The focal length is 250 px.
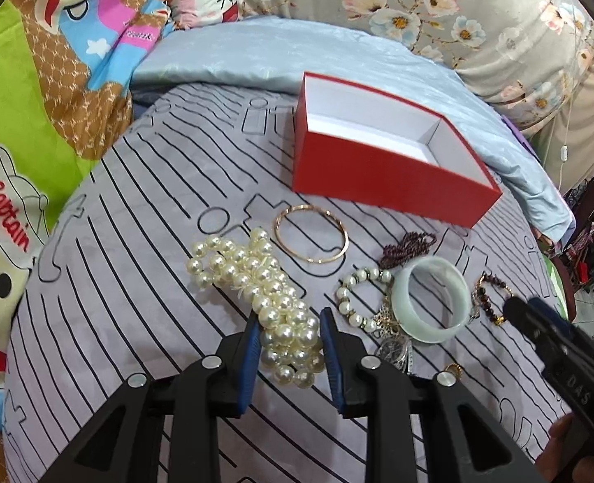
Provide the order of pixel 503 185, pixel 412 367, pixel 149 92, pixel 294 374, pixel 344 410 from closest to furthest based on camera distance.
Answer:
pixel 344 410
pixel 294 374
pixel 412 367
pixel 149 92
pixel 503 185

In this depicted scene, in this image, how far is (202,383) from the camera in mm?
62

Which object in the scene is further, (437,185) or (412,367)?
(437,185)

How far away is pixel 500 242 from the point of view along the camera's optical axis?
264 millimetres

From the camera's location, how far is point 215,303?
0.529 ft

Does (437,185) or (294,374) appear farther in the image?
(437,185)

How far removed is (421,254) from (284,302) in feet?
0.541

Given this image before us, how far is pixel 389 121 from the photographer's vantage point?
34.1 cm

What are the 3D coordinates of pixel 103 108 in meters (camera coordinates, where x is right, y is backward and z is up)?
(-0.296, -0.264, 0.210)

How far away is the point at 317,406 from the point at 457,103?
81.4 centimetres

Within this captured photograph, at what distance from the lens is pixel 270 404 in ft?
0.430

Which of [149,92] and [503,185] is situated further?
[503,185]

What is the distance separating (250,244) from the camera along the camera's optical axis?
0.470 feet

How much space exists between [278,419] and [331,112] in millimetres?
369

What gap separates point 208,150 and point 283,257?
0.484ft

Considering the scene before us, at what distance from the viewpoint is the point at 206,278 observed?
0.134 meters

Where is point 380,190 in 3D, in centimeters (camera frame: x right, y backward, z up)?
(7.8, -22.6, 4.8)

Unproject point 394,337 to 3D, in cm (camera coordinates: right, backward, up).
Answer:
(7.1, -16.4, -6.8)

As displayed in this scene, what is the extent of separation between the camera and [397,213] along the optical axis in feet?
0.805

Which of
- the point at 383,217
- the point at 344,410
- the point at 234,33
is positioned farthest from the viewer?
the point at 234,33

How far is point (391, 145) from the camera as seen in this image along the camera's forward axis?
1.089 ft

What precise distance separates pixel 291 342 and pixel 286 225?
0.398 ft

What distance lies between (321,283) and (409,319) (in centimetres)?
7.4
